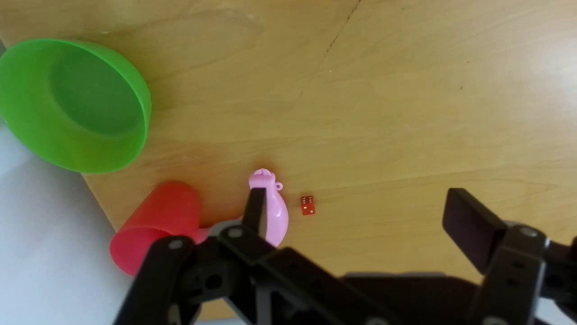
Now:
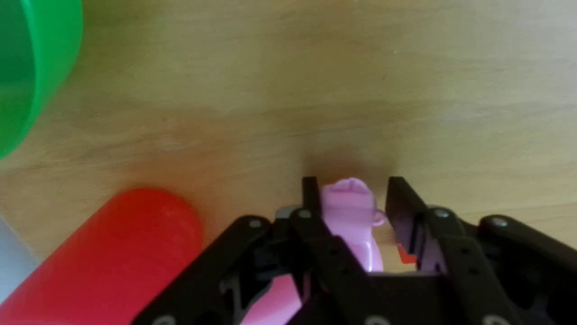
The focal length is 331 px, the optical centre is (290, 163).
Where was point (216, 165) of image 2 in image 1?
[207, 168]
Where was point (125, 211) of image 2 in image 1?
[166, 190]
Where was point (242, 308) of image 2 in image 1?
on the gripper
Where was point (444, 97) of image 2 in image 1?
[307, 135]
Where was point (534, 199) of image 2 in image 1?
[363, 180]
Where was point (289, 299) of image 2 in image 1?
hidden
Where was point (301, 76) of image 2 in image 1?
[243, 128]
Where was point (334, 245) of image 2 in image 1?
on the gripper
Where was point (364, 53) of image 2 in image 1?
[269, 118]
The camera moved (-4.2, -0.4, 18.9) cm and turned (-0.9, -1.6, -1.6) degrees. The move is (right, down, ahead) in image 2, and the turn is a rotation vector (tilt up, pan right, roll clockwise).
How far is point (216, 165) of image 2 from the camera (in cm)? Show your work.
Same point in image 1: (207, 168)
Lens distortion: small
With the camera's turn undone = (207, 168) rotated by (0.9, 1.6, 1.6) degrees = (217, 161)
Parallax in y = 161 - 165 = -4 px, too small to triangulate
Estimated depth: about 17.2 cm
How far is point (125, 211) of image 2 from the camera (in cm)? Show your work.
Same point in image 1: (166, 190)
Lens distortion: small
With the camera's turn undone = (166, 190) rotated by (0.9, 1.6, 1.6) degrees = (176, 181)
Parallax in x = 176 - 125 = 51 px
Pixels from centre = 176 - 290 = -114 px
Depth = (focal length * move right - pixels from centre * move ahead) / parallax = (331 * (-4.2) - (-114) * 18.9) / 51 = (-1390.2 - (-2154.6)) / 51 = 764.4 / 51 = 15.0 cm
